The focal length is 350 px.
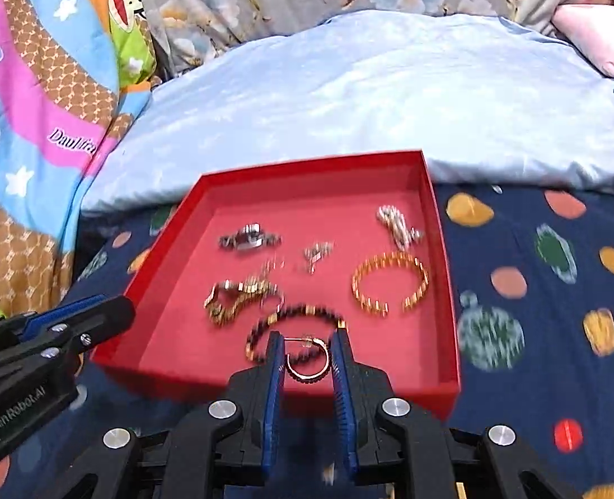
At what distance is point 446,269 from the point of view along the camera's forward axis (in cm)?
20.2

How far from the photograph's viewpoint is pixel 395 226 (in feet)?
0.960

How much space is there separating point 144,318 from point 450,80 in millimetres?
567

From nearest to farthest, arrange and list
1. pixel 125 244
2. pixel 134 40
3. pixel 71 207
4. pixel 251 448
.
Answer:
pixel 251 448 < pixel 125 244 < pixel 71 207 < pixel 134 40

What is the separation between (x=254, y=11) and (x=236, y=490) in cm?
117.0

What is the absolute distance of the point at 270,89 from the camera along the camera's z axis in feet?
1.961

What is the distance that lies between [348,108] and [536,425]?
17.12 inches

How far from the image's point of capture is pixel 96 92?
58.9 centimetres

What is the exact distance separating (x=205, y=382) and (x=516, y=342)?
203mm

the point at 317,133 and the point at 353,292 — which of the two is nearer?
the point at 353,292

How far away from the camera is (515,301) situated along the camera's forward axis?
0.224 m

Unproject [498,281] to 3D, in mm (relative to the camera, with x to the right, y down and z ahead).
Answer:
(150, 24, 242)

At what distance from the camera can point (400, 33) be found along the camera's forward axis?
775mm

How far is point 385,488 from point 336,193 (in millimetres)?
280

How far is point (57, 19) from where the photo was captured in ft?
1.672

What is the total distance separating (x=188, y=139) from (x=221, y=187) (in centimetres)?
17.7

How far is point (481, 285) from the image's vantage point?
0.798 feet

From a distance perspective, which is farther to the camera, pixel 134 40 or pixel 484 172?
pixel 134 40

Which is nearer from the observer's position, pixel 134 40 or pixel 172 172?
pixel 172 172

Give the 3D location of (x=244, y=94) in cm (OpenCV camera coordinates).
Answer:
(-12.0, -29.7, 61.0)

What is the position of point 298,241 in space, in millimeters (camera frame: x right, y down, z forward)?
(-8, -7, 326)

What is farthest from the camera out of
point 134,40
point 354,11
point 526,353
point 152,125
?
point 354,11

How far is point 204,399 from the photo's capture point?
20.1 cm
